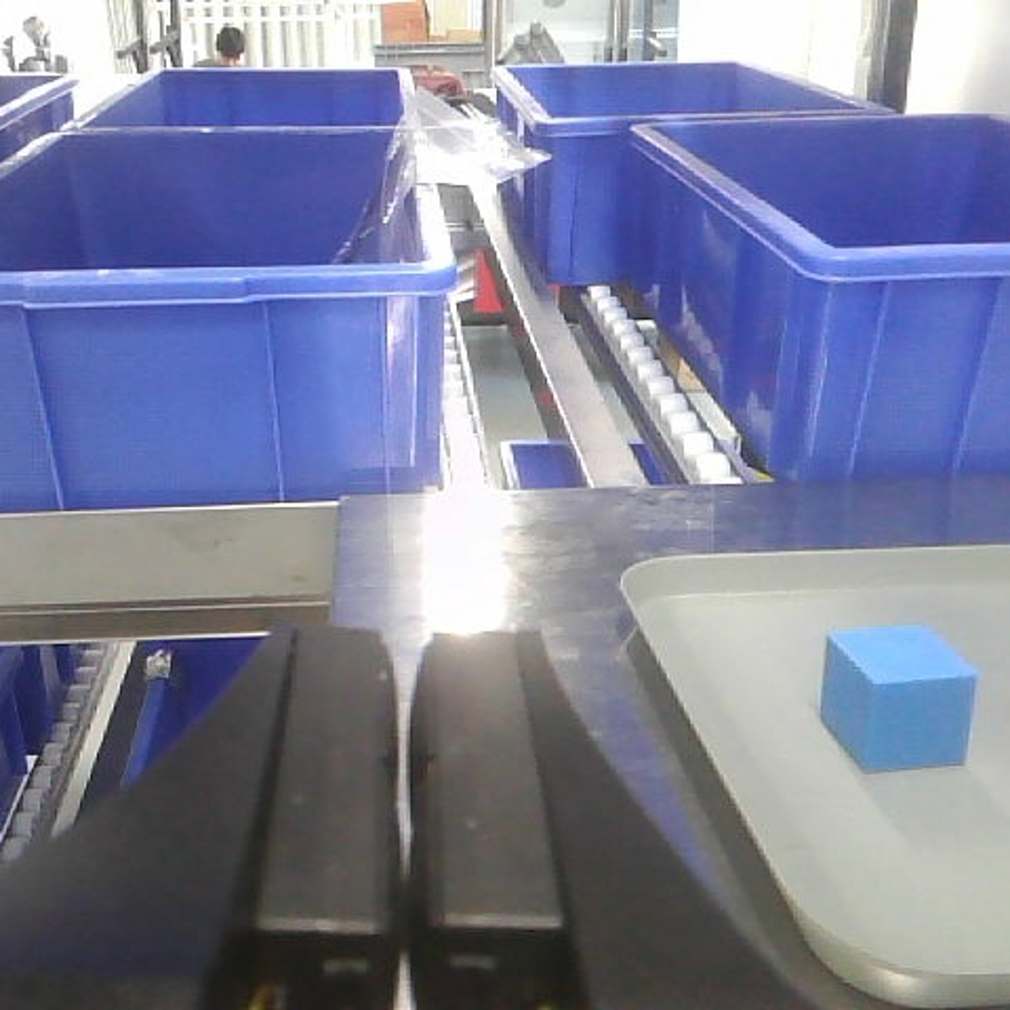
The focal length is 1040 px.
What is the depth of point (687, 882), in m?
0.078
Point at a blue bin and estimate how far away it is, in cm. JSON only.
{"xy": [131, 320], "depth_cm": 58.0}
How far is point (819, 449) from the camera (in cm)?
63.4
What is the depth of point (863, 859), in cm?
31.4
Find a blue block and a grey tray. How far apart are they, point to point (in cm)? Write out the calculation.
Blue block: pixel (897, 689), depth: about 34.1 cm
Grey tray: pixel (926, 882), depth: about 30.5 cm
Gap across the image: about 4.9 cm
Depth gap = 34.1 - 30.5 = 3.6 cm
Total distance = sqrt(gap across the image^2 + depth gap^2) = sqrt(4.9^2 + 3.6^2) = 6.1 cm
